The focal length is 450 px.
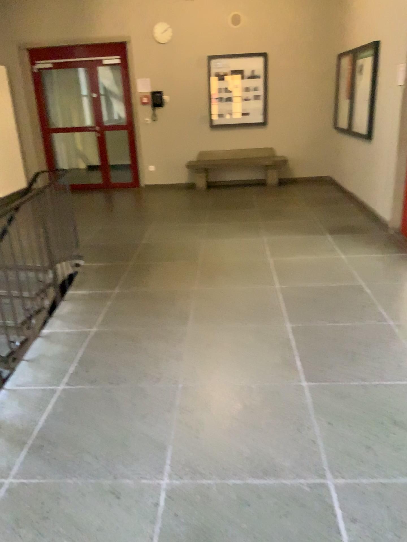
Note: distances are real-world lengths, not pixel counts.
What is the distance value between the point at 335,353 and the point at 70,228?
99.8 inches

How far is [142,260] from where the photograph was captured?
14.6 feet

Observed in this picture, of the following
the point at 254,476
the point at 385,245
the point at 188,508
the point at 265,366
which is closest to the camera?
the point at 188,508

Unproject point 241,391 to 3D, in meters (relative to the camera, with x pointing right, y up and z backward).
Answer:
(0.21, -0.69, -2.47)

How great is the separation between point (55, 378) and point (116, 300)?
1064 mm

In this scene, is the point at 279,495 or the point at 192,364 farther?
the point at 192,364

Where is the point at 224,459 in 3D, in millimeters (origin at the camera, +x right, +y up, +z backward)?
(98, -862, -2012)

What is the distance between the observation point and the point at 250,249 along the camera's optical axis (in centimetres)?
461

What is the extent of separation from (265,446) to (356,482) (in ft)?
1.35

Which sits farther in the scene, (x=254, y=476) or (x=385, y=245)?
(x=385, y=245)

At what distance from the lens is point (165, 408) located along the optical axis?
2.37m

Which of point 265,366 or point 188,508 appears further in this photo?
point 265,366

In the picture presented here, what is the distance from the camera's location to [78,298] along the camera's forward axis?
3727 millimetres

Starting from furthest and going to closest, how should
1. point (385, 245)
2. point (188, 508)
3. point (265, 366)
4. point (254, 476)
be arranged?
point (385, 245) > point (265, 366) > point (254, 476) > point (188, 508)

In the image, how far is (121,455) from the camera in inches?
81.1

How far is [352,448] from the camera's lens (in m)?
2.02

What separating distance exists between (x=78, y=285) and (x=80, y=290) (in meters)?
0.10

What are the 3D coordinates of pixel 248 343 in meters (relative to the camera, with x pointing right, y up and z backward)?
(0.29, -0.50, -2.93)

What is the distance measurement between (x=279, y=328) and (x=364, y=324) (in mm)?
575

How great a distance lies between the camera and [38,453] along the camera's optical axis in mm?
2100

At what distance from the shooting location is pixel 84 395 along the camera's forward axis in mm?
2500

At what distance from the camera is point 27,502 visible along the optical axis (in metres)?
1.85

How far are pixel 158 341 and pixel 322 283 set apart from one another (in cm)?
149
